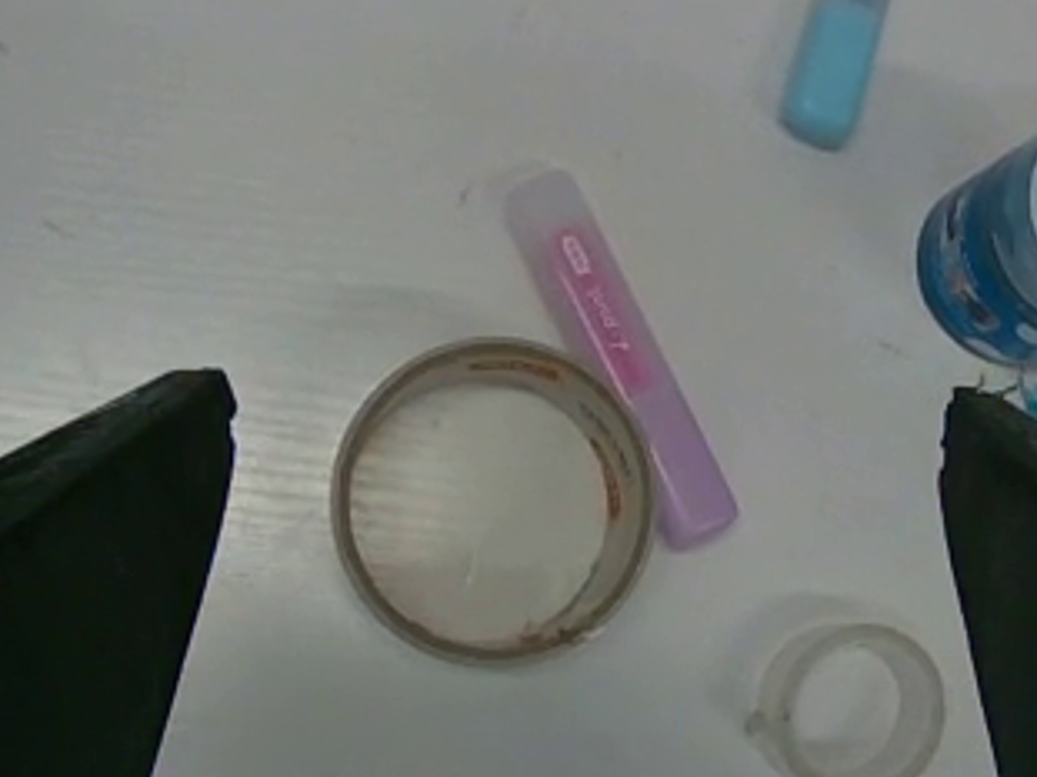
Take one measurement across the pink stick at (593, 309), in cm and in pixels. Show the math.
Physical span ≈ 12.1 cm
Endpoints: (527, 177), (709, 540)
Span in pixels = √((709 - 527)² + (540 - 177)²) = 406 px
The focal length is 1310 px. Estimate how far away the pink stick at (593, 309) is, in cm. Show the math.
Depth = focal length · physical span / span in pixels = 1310 · 12.1 / 406 = 39.0 cm
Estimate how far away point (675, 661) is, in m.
0.381
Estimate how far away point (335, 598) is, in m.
0.365
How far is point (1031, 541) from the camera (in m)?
0.114
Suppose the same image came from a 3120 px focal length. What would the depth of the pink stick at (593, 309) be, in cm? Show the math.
Depth = focal length · physical span / span in pixels = 3120 · 12.1 / 406 = 93.0 cm
